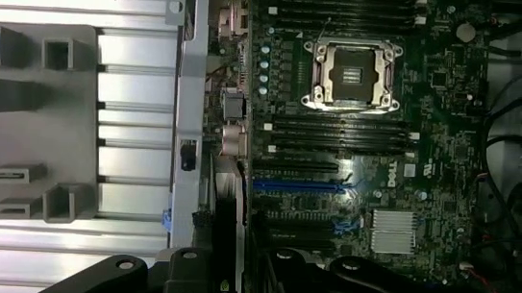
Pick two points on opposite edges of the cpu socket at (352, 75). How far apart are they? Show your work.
True size ≈ 8.3 cm
Edges: (313, 74), (393, 78)
Size in pixels = √((393 - 313)² + (78 - 74)²) = 80 px
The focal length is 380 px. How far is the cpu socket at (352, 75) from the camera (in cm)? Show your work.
Distance = focal length × true size / size in pixels = 380 × 8.3 / 80 = 39.4 cm
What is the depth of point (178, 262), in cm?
10.2
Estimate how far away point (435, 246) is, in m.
0.39
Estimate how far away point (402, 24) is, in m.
0.38
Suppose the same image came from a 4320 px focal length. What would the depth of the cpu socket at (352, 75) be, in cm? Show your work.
Distance = focal length × true size / size in pixels = 4320 × 8.3 / 80 = 448.2 cm
